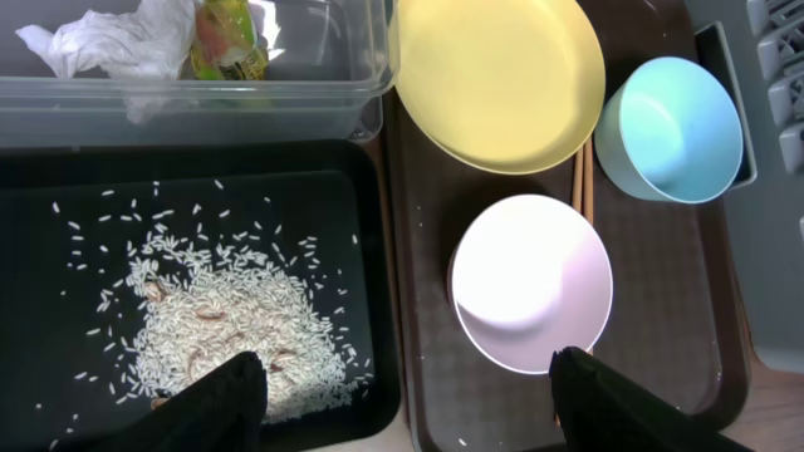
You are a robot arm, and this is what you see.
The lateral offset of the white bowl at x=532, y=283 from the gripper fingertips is 0.10 m to the right.
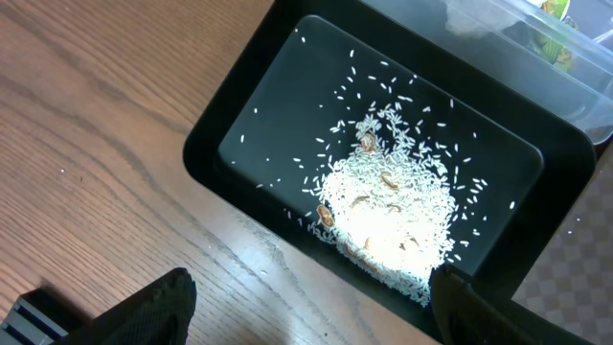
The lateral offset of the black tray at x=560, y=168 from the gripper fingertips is 0.20 m to the right.
